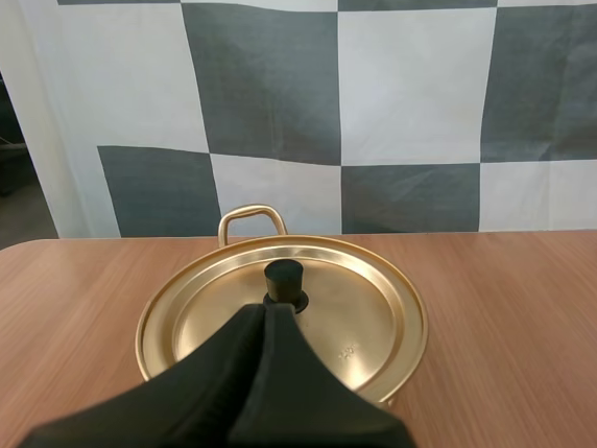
How far does pixel x=38, y=297 lie from the point of view of this shot? (in cm) Number only.
39.1

For pixel x=1, y=399 and pixel x=112, y=96, whose distance to the camera is larger?
pixel x=112, y=96

Depth-wise, which is further back, pixel x=70, y=361 or pixel x=178, y=286?
pixel x=70, y=361

